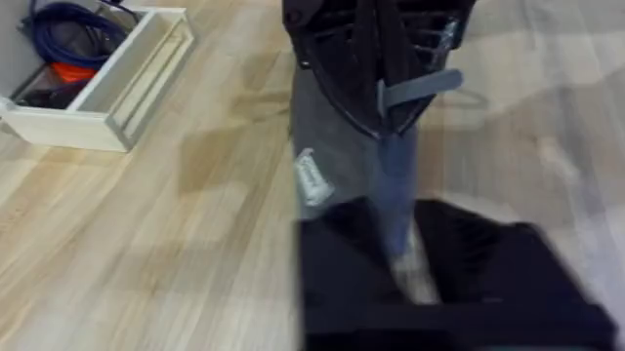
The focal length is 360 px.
**what's the real distance the spot at pixel (602, 165) to the white tray box at (107, 83)
I need it in centimeters. Number only.**
44

**Find the distance between the spot at pixel (488, 167) and the spot at pixel (275, 120). I need it in centimeters. Number only.**
19

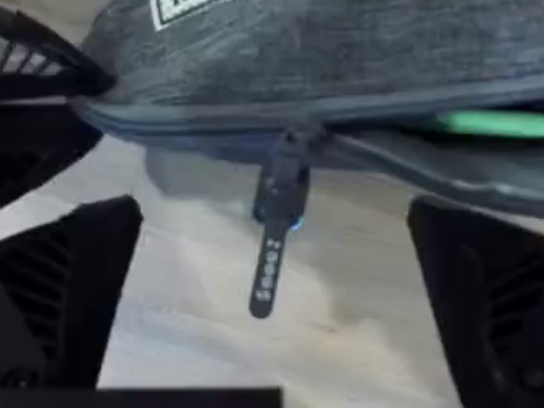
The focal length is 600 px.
**what's the real distance the spot at pixel (129, 115) to the grey-blue bag at (428, 17)
I need it in centimeters. Number only.**
10

**Find the distance between the green pen at (502, 124) and the spot at pixel (156, 74). I need it in centimeters. Number only.**
13

